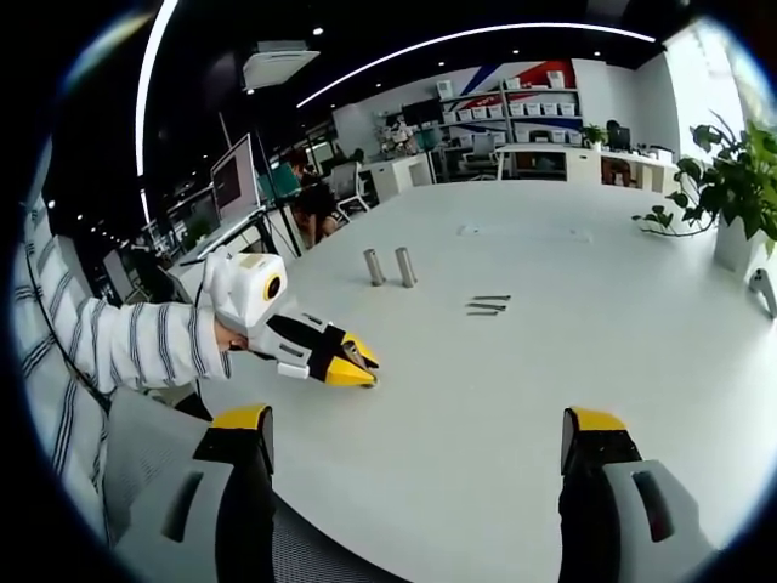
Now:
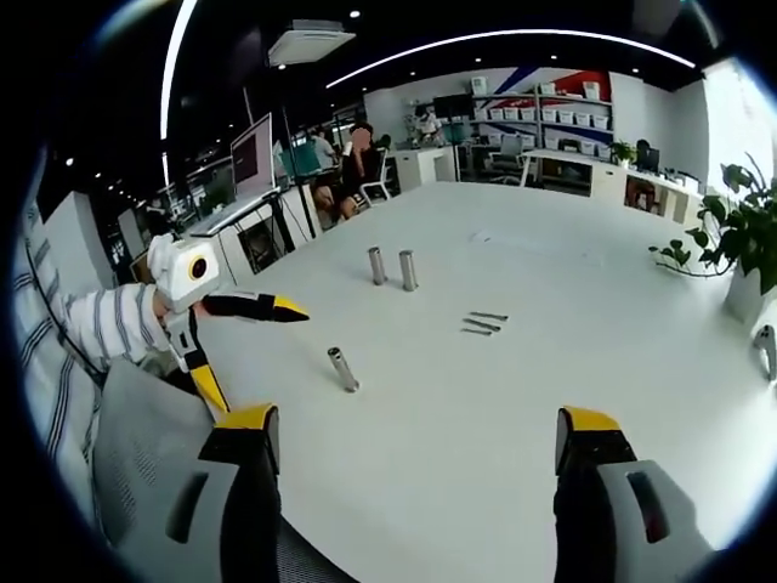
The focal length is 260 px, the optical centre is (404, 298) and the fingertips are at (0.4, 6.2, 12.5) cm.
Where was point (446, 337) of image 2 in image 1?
[451, 323]
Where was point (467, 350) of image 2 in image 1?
[473, 334]
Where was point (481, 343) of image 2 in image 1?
[487, 324]
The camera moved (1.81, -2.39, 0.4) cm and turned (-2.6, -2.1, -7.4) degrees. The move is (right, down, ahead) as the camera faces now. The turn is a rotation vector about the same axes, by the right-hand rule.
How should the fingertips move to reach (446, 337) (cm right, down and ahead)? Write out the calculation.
Match in image 1: (451, 323)
Lens distortion: small
Without the rotation = (451, 323) rotated by (2.6, 2.1, 7.4) degrees = (458, 318)
Parallax in y = 318 - 337 = -19 px
Pixels from centre = 318 - 298 = 20 px
Depth = (focal length * move down - pixels from centre * move ahead) / parallax = (260 * (-2.39) - 20 * 0.4) / (-19) = (-621.4 - 8) / (-19) = -629.4 / (-19) = 33.1 cm
Right of the camera = (x - centre x) * depth / focal length = (446 - 404) * 33.1 / 260 = 5.3 cm
Down from the camera = (y - centre y) * depth / focal length = (337 - 298) * 33.1 / 260 = 5.0 cm
From the fingertips = (right, down, depth) - fingertips = (5.3, 5.0, 33.1) - (0.4, 6.2, 12.5) = (4.9, -1.2, 20.6) cm
Between the fingers? no
